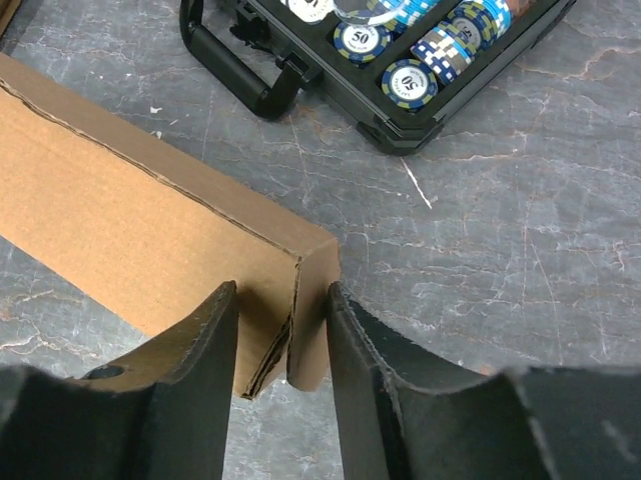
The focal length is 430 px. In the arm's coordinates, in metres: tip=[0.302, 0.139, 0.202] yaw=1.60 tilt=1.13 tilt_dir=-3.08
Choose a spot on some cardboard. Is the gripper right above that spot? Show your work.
Cardboard: at (139, 222)
Spot straight below the gripper: (281, 289)
Offset right in the image ≈ -0.051 m
Offset up in the image ≈ 0.025 m
Image right, in the arm's axes = (cos(yaw), sin(yaw)) = (cos(1.60), sin(1.60)) = (-0.029, 1.000)
Image up, in the arm's axes = (-sin(yaw), cos(yaw)) = (-1.000, -0.029)
Move = offset right × image right + offset up × image up = -0.051 × (-0.029, 1.000) + 0.025 × (-1.000, -0.029) = (-0.024, -0.052) m
Target = tip + move = (0.302, 0.139) + (-0.024, -0.052) = (0.278, 0.087) m
Distance to move = √((-0.024)² + (-0.052)²) = 0.057 m
Lined up (within 0.02 m)? 0.057 ≥ 0.02, so no
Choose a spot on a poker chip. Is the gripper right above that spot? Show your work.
Poker chip: at (411, 87)
Spot straight below the gripper: (281, 289)
Offset right in the image ≈ 0.085 m
Offset up in the image ≈ 0.166 m
Image right, in the arm's axes = (cos(yaw), sin(yaw)) = (cos(1.60), sin(1.60)) = (-0.029, 1.000)
Image up, in the arm's axes = (-sin(yaw), cos(yaw)) = (-1.000, -0.029)
Move = offset right × image right + offset up × image up = 0.085 × (-0.029, 1.000) + 0.166 × (-1.000, -0.029) = (-0.168, 0.080) m
Target = tip + move = (0.302, 0.139) + (-0.168, 0.080) = (0.134, 0.219) m
Distance to move = √((-0.168)² + 0.080²) = 0.186 m
Lined up (within 0.02 m)? 0.186 ≥ 0.02, so no
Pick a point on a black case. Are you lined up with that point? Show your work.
Black case: at (271, 30)
Spot straight below the gripper: (281, 289)
Offset right in the image ≈ -0.018 m
Offset up in the image ≈ 0.224 m
Image right, in the arm's axes = (cos(yaw), sin(yaw)) = (cos(1.60), sin(1.60)) = (-0.029, 1.000)
Image up, in the arm's axes = (-sin(yaw), cos(yaw)) = (-1.000, -0.029)
Move = offset right × image right + offset up × image up = -0.018 × (-0.029, 1.000) + 0.224 × (-1.000, -0.029) = (-0.223, -0.024) m
Target = tip + move = (0.302, 0.139) + (-0.223, -0.024) = (0.079, 0.115) m
Distance to move = √((-0.223)² + (-0.024)²) = 0.224 m
Lined up (within 0.02 m)? 0.224 ≥ 0.02, so no
